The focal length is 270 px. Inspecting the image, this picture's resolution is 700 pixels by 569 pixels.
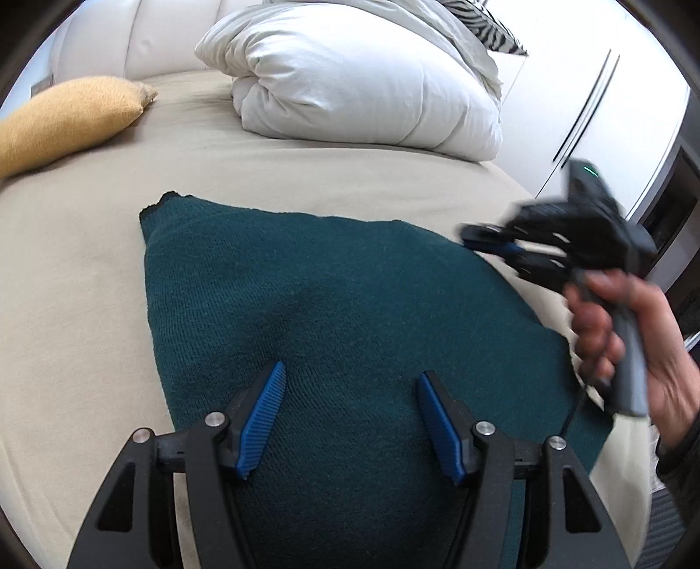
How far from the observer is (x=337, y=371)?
0.110 meters

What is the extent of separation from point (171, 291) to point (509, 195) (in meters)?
0.623

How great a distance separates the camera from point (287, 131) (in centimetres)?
29.9

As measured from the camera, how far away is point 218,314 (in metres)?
0.109

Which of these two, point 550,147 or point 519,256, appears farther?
point 550,147

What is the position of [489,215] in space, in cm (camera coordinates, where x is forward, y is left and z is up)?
(34.1, -20.4, 12.7)

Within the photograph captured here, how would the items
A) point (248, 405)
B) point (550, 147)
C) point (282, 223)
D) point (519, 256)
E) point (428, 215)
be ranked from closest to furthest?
point (248, 405), point (282, 223), point (519, 256), point (428, 215), point (550, 147)

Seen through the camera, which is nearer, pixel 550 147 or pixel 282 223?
pixel 282 223

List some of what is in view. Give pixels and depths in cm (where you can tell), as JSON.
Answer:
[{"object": "dark green knitted garment", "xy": [341, 314], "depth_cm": 12.5}, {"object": "pale padded headboard", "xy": [110, 40]}, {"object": "beige bed sheet", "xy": [78, 280]}, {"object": "zebra-striped pillow", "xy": [499, 30]}, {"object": "rolled white duvet", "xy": [358, 83], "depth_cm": 25.1}, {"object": "mustard-yellow cushion", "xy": [66, 122]}]

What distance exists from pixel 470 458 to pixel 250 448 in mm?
65

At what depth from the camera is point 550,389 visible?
0.441 feet

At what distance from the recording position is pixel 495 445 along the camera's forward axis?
62 mm

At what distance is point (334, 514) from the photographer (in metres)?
0.074

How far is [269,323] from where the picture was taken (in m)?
0.113

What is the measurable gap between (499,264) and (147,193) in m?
0.352

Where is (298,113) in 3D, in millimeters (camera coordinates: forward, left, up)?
(268, 63, 232)

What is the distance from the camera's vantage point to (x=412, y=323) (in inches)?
5.34

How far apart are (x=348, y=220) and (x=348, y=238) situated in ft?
0.065
